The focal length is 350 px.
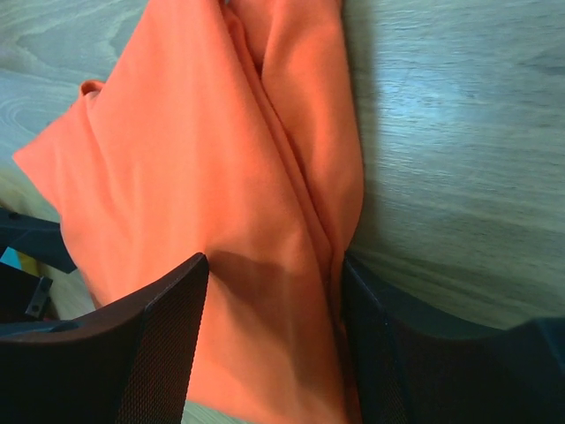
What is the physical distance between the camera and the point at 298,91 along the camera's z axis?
122 mm

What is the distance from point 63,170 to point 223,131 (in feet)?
0.482

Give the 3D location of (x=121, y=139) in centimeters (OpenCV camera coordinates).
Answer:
(-8.5, -3.9, 17.9)

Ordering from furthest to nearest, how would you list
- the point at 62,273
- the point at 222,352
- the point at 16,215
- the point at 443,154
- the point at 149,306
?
the point at 62,273, the point at 16,215, the point at 222,352, the point at 443,154, the point at 149,306

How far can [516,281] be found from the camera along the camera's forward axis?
0.111 m

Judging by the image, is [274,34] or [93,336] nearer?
[93,336]

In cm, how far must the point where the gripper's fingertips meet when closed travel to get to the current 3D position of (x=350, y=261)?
3.6

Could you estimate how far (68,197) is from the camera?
0.221 meters

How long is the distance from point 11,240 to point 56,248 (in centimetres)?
3.1

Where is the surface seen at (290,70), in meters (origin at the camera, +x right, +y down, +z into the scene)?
(0.002, -0.051, 0.122)

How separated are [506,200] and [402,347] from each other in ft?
0.230

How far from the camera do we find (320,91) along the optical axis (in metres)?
0.120

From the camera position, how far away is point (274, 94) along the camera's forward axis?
12.6 cm

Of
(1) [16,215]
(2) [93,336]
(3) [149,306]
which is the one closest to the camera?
(2) [93,336]

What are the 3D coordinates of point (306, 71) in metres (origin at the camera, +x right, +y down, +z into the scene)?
(0.008, -0.049, 0.119)

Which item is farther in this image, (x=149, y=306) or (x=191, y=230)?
(x=191, y=230)

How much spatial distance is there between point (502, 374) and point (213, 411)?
0.844 ft

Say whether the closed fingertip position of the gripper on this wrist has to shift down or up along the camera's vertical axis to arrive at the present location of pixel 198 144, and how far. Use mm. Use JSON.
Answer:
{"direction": "up", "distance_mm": 47}

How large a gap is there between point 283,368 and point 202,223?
66 mm

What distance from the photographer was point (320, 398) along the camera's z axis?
127 mm

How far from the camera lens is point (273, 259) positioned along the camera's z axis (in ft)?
0.411

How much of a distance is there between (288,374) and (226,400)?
0.046 metres

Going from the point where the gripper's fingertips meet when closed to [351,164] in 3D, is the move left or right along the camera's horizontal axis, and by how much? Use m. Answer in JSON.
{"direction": "right", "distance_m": 0.030}

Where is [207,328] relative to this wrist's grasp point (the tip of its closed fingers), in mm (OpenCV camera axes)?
(-29, 32, 7)

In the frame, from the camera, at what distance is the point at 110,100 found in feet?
0.586

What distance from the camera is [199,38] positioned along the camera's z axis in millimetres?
127

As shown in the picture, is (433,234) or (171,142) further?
(171,142)
